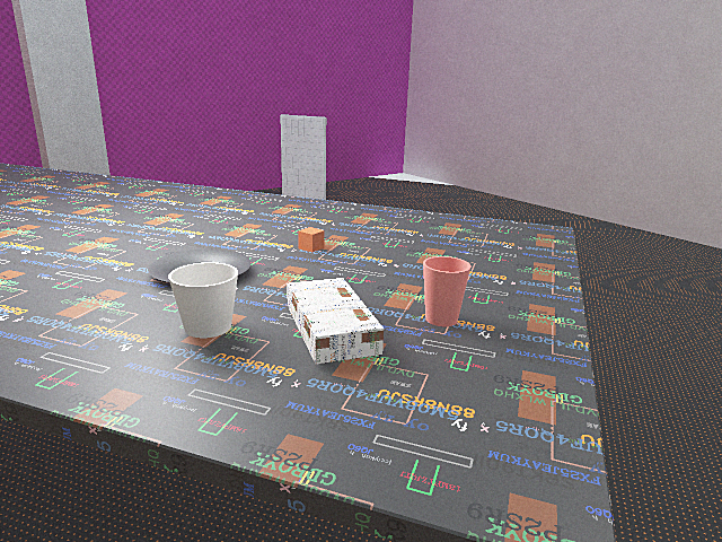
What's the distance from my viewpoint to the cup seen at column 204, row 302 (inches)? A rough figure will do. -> 26 inches
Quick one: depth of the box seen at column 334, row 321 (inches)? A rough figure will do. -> 26 inches
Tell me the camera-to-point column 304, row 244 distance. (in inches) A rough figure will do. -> 40 inches
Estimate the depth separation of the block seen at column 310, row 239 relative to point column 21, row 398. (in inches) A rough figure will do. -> 18 inches
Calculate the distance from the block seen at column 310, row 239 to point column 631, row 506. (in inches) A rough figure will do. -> 43 inches
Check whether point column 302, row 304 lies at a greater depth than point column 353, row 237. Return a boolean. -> false
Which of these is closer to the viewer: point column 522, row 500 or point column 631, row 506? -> point column 522, row 500
